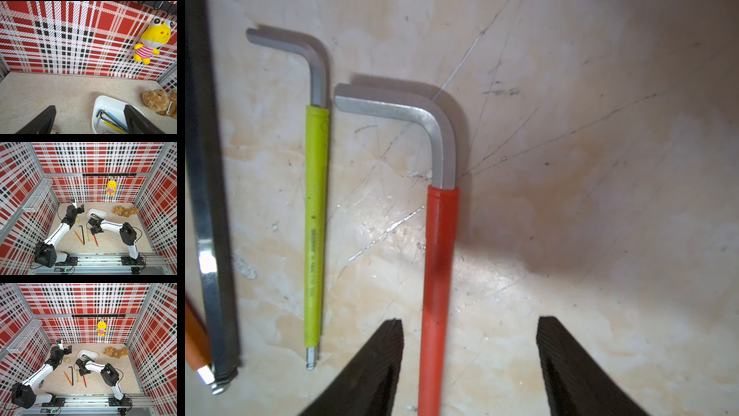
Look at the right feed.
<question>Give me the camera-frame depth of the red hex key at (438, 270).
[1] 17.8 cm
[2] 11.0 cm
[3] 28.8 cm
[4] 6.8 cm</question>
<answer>[2] 11.0 cm</answer>
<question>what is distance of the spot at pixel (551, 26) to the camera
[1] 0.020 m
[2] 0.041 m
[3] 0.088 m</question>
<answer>[3] 0.088 m</answer>
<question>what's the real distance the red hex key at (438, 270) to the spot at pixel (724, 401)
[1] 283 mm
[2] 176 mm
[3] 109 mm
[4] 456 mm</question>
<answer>[2] 176 mm</answer>
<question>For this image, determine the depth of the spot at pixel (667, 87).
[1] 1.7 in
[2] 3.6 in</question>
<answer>[2] 3.6 in</answer>
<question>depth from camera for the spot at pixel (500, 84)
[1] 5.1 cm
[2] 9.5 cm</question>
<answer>[2] 9.5 cm</answer>
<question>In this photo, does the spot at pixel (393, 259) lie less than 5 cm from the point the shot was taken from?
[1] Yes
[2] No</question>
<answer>[2] No</answer>
